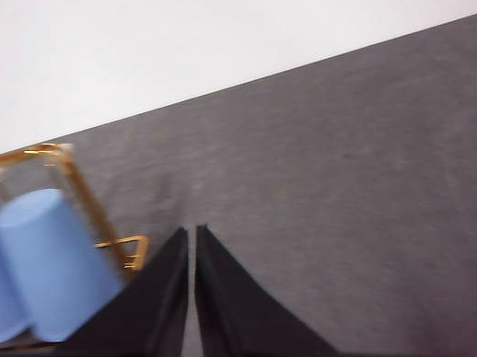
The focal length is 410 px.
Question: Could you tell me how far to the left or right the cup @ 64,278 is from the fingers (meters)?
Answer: 0.100 meters to the left

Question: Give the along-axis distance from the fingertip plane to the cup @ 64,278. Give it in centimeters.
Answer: approx. 16.6 centimeters

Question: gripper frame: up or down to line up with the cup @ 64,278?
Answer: down

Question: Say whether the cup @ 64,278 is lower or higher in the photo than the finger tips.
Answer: lower

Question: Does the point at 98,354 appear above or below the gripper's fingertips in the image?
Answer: below

